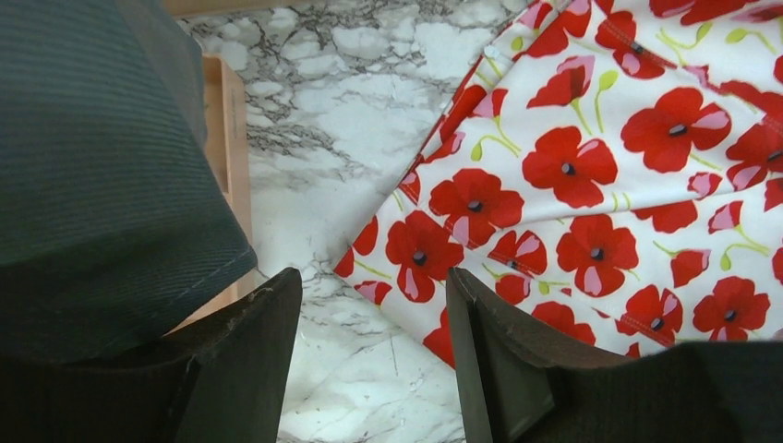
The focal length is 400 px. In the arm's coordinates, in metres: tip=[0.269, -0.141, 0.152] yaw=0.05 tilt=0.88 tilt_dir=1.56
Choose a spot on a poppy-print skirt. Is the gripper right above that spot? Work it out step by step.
Poppy-print skirt: pixel (591, 186)
Spot straight below the gripper: (368, 256)
Offset right in the image: about 0.159 m
Offset up in the image: about 0.048 m
Image right, in the arm's axes = (cos(yaw), sin(yaw)) = (cos(0.05), sin(0.05)) = (0.999, 0.050)
Image up, in the arm's axes = (-sin(yaw), cos(yaw)) = (-0.050, 0.999)
Move = offset right * image right + offset up * image up = 0.159 * (0.999, 0.050) + 0.048 * (-0.050, 0.999) = (0.156, 0.056) m
New position = tip + move = (0.269, -0.141) + (0.156, 0.056) = (0.425, -0.085) m
Length of the move = sqrt(0.156^2 + 0.056^2) = 0.166 m
Lined up (within 0.02 m)? 0.166 >= 0.02, so no
